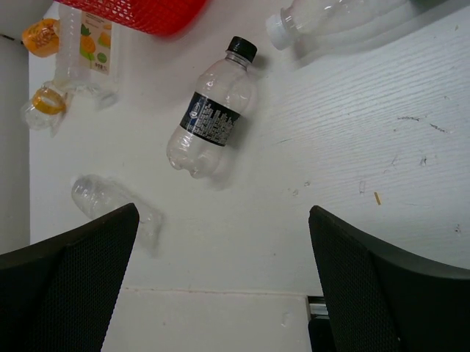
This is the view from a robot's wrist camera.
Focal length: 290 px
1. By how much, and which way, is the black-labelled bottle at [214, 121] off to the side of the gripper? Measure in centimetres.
left: 1.7 centimetres
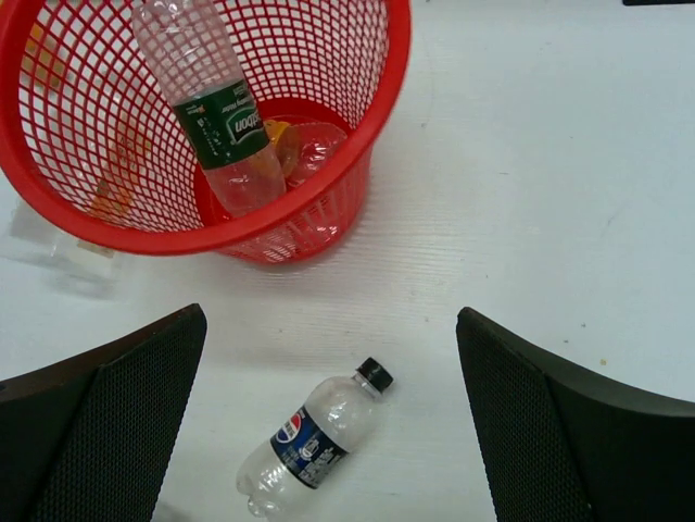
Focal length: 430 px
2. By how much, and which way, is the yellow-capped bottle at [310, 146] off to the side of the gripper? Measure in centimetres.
left: 3.4 centimetres
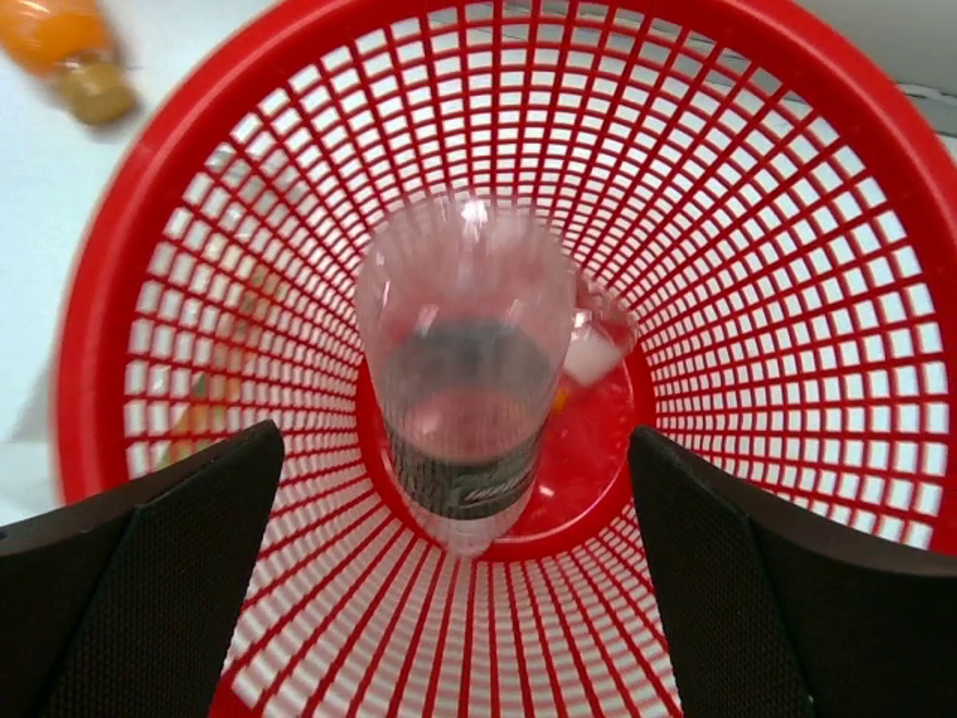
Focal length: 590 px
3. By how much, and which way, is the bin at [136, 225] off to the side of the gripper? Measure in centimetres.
left: 8.8 centimetres
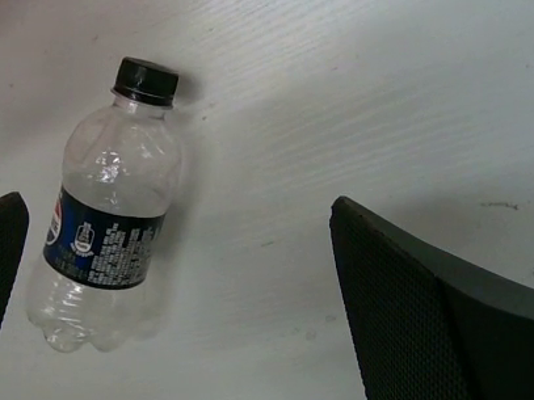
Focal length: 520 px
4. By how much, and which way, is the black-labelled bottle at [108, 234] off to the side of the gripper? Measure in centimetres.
left: 3.8 centimetres
